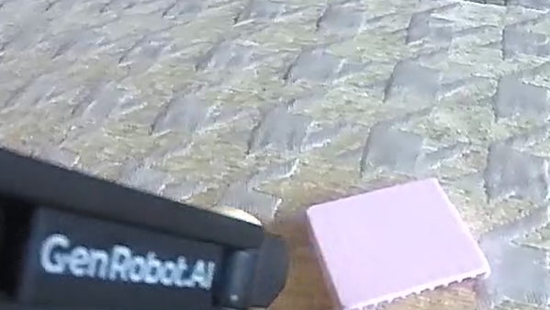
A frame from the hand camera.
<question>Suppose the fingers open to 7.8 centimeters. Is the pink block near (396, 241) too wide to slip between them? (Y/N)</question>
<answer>N</answer>
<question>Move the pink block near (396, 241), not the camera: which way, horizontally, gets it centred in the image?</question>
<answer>left</answer>
